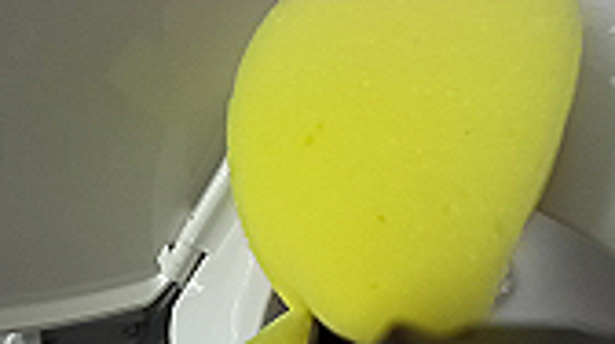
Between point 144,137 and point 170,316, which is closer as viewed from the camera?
point 144,137

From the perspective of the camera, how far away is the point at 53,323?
24.6cm

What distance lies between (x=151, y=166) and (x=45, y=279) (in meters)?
0.122

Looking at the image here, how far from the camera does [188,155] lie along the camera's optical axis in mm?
242

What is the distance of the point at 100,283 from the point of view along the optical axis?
26.4 centimetres

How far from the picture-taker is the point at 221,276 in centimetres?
25.3

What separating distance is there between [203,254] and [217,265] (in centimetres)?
1.7

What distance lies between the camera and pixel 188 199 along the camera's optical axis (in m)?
0.255

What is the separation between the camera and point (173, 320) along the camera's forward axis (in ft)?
0.936

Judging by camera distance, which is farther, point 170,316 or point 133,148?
point 170,316

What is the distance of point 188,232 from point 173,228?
1.5cm

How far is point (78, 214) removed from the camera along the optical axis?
0.762 ft

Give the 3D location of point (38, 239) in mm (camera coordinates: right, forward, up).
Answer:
(-188, 229, -47)

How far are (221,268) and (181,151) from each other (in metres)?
0.097

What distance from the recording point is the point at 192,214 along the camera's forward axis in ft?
0.845

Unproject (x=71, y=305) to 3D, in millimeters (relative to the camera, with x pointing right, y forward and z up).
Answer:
(-183, 256, -106)
